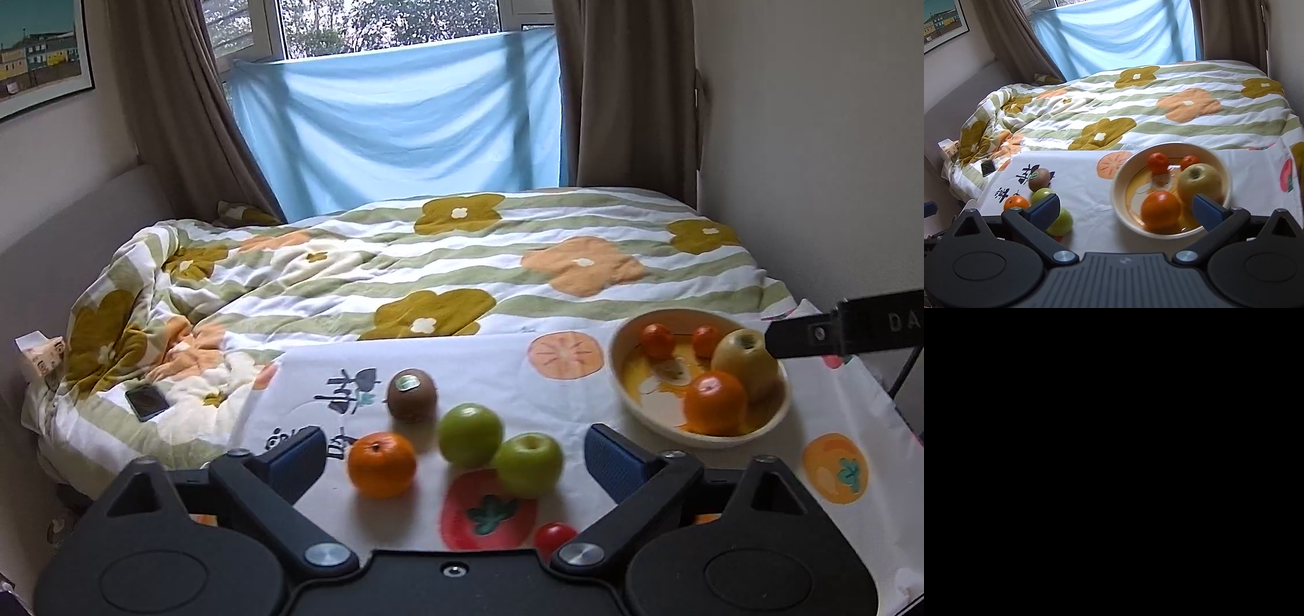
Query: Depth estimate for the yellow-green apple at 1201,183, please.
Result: roughly 0.268 meters
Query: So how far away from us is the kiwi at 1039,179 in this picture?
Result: roughly 0.426 meters
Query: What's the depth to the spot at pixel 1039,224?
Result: roughly 0.100 meters
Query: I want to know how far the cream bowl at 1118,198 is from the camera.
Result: roughly 0.342 meters
